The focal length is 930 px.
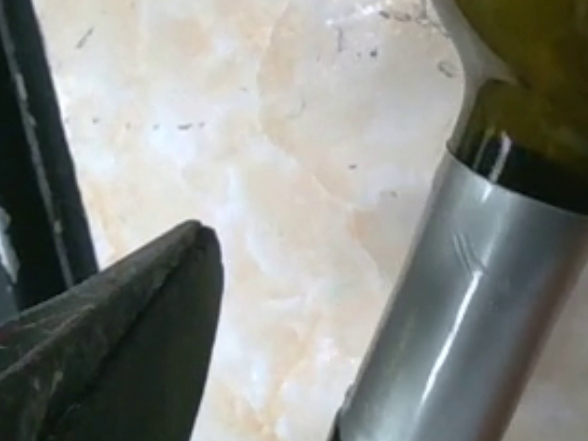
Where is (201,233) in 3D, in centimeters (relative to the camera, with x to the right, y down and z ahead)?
(-1.3, 0.2, 14.4)

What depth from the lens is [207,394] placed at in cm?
22.8

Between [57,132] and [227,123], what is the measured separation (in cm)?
4.4

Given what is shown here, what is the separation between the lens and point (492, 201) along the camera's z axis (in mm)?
139

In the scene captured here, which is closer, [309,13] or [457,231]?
[457,231]

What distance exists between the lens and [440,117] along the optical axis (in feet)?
0.632

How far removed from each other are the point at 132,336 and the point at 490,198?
0.183 feet

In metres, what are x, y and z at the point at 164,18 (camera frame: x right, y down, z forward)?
(-0.028, -0.046, 0.213)

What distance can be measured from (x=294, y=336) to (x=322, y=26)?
0.228 ft

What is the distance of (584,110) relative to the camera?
0.410ft

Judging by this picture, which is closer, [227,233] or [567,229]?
[567,229]

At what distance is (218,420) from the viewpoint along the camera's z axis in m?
0.228

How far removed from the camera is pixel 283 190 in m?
0.210

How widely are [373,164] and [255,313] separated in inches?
1.77

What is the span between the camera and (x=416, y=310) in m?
0.149

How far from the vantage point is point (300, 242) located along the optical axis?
0.693 feet

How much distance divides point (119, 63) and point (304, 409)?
3.50 inches

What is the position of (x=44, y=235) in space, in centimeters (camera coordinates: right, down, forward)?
(-5.8, 0.3, 23.8)

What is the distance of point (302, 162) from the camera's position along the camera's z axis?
0.680ft

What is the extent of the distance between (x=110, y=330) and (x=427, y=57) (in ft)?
0.346
